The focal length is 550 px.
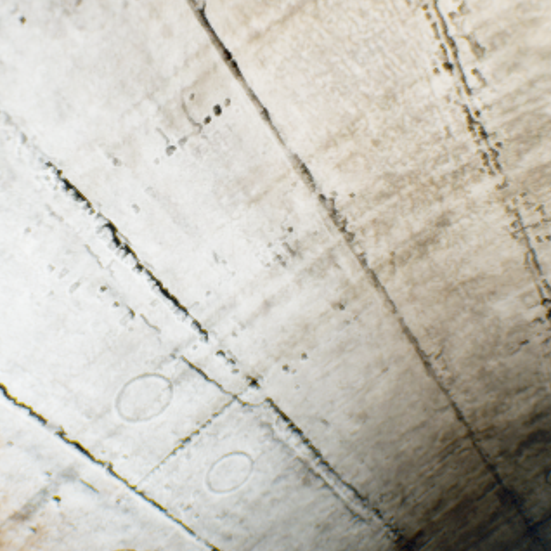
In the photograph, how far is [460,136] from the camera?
3.53 feet

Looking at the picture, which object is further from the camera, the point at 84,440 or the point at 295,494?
the point at 295,494

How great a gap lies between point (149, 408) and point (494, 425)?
1007mm

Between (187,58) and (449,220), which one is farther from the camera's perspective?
(449,220)

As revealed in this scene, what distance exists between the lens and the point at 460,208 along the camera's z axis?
1197 mm

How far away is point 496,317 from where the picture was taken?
1.44 meters

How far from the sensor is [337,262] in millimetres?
1179

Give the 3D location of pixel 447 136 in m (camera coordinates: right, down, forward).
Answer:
(0.32, -0.27, 1.07)

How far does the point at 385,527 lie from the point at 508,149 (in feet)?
3.69

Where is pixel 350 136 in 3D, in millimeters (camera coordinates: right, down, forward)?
(134, -261, 1018)

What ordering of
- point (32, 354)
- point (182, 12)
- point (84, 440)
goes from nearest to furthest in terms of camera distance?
point (182, 12)
point (32, 354)
point (84, 440)

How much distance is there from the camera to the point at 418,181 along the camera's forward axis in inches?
44.3

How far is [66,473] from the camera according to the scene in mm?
1123

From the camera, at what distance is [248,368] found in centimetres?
122

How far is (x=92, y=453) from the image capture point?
1128 mm

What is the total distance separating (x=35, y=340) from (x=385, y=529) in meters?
1.20

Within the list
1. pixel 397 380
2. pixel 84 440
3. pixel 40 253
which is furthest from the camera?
pixel 397 380

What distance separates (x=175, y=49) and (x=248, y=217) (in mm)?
342

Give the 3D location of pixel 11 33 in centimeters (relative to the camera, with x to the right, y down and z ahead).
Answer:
(-38, -34, 70)

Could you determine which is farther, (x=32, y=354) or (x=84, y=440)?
(x=84, y=440)

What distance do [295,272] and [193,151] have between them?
13.8 inches

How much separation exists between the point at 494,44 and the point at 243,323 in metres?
0.69

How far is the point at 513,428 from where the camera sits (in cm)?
173
